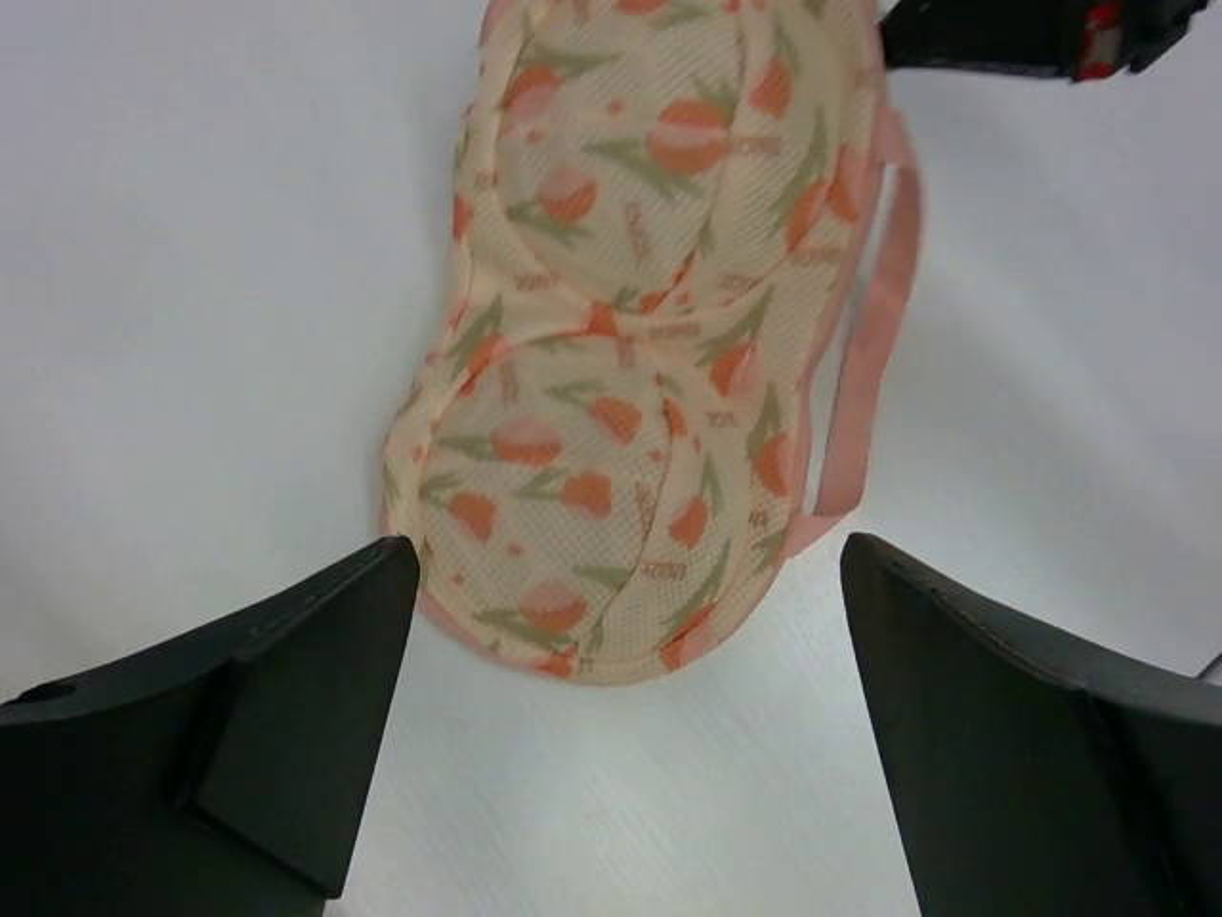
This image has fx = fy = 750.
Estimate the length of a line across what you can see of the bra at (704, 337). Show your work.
Actual size ≈ 21.2 cm
Opposite edges: (449, 278), (881, 379)
Apparent size = √((881 - 449)² + (379 - 278)²) = 444 px
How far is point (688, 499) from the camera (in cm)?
31.0
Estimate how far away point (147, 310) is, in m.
0.335
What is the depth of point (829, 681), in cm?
33.4
